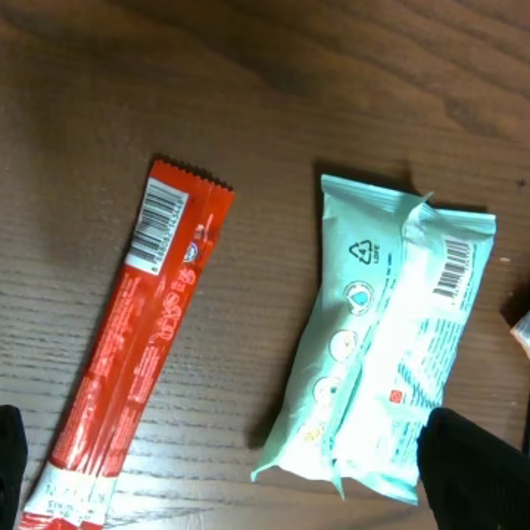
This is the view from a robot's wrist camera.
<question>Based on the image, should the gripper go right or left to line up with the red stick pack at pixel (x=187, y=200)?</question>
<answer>Left.</answer>
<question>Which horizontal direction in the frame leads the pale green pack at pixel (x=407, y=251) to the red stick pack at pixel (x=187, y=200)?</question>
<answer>Left.</answer>
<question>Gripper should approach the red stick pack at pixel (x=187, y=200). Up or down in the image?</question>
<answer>Up.</answer>
